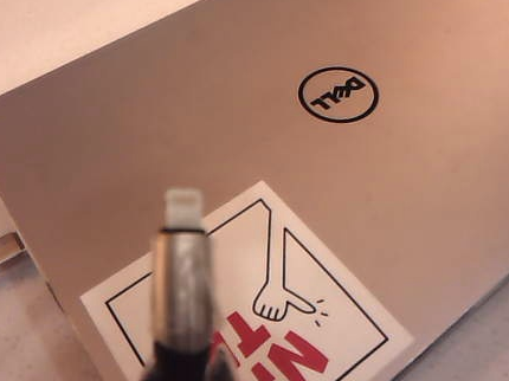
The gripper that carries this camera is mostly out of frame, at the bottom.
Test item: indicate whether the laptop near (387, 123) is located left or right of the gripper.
right
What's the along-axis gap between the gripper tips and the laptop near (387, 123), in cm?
16.8
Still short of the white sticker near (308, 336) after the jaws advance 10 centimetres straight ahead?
no
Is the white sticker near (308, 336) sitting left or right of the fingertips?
right
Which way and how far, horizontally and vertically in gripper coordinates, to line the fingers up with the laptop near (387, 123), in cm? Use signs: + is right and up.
[7.7, -3.2]
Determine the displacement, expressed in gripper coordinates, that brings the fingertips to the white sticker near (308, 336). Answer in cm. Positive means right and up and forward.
[3.2, -7.3, 7.5]
